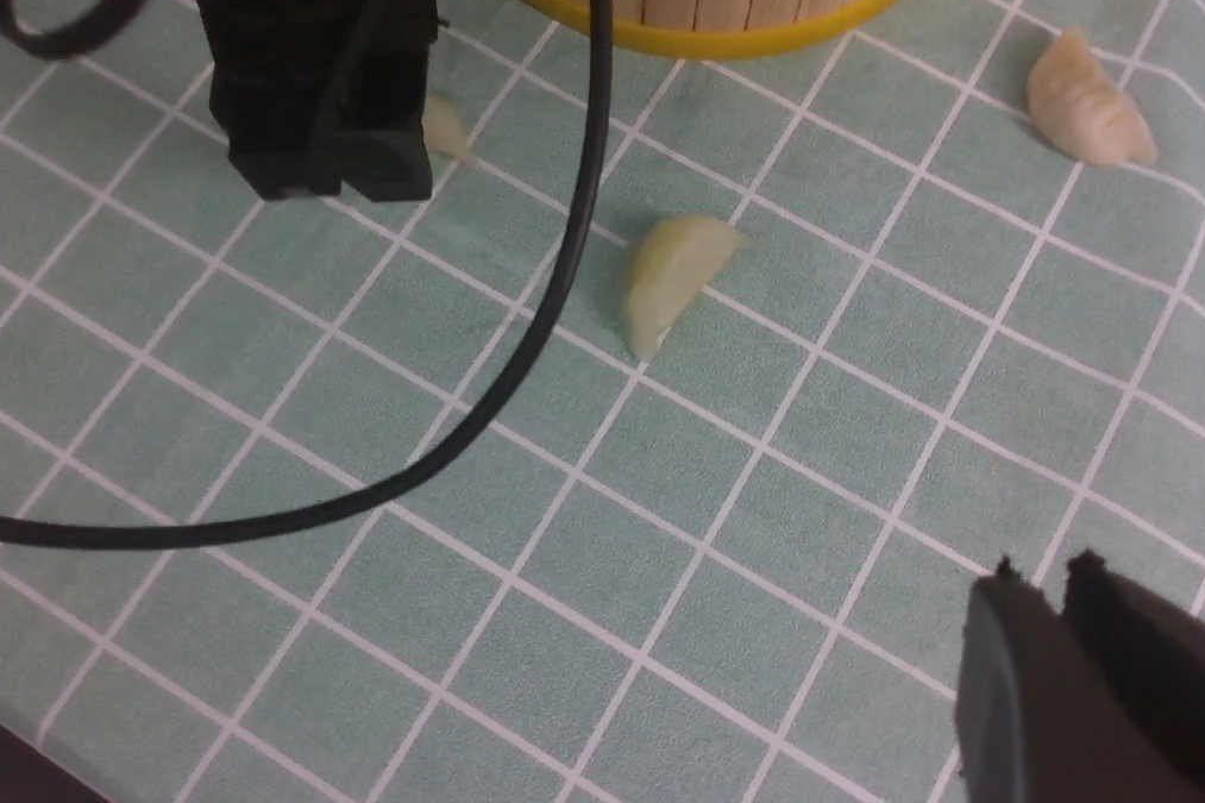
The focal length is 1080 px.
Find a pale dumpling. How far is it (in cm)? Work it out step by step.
Pixel: (1086, 113)
Endpoints: (1041, 56), (1120, 164)
Apparent span = sqrt((1120 - 1041)^2 + (164 - 56)^2) = 134 px
True span: about 4.8 cm
Depth = focal length * true span / apparent span = 1080 * 4.8 / 134 = 38.7 cm
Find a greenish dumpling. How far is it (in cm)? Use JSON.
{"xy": [671, 281], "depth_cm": 35.7}
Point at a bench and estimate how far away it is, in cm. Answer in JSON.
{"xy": [860, 422], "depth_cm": 36.2}
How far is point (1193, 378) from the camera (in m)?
0.368
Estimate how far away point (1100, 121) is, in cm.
37.8
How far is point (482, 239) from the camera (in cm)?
38.1
